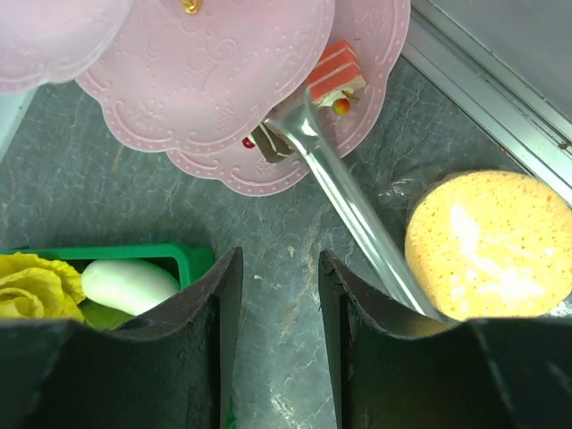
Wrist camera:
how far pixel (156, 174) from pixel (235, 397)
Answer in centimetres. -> 26.1 centimetres
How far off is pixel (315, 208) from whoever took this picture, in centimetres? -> 32.2 centimetres
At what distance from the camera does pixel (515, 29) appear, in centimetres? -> 24.3 centimetres
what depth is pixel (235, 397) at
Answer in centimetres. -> 38.2 centimetres
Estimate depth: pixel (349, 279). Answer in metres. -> 0.108 metres
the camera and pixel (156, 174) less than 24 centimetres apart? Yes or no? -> no
